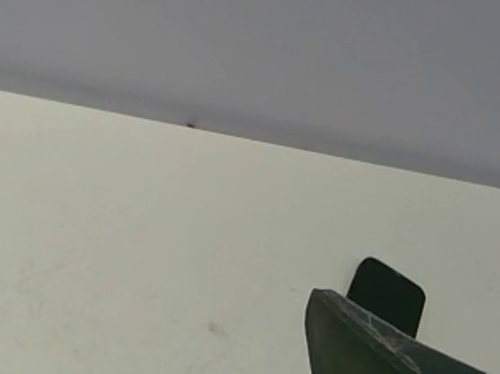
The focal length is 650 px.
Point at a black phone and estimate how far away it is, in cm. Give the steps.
Pixel: (379, 288)
Opposite edges: (355, 274), (421, 315)
Size in the image = sqrt((421 - 355)**2 + (315 - 274)**2) = 78 px
Real size ~ 7.8 cm
Depth = focal length * real size / size in the image = 650 * 7.8 / 78 = 65.0 cm
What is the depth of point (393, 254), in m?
0.71
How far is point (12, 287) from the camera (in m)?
0.54
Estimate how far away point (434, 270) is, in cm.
71.2
